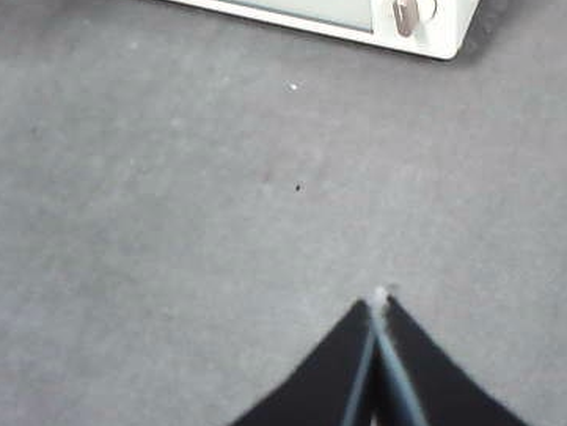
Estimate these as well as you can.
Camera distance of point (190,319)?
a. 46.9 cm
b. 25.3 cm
a.
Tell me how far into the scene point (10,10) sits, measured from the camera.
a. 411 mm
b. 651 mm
b.
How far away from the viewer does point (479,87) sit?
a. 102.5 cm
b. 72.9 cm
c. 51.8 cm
c.
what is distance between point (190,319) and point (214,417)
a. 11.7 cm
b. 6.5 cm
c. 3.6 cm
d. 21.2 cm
b.
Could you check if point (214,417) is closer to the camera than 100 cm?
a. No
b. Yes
b.
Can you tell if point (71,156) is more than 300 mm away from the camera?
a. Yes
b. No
a.
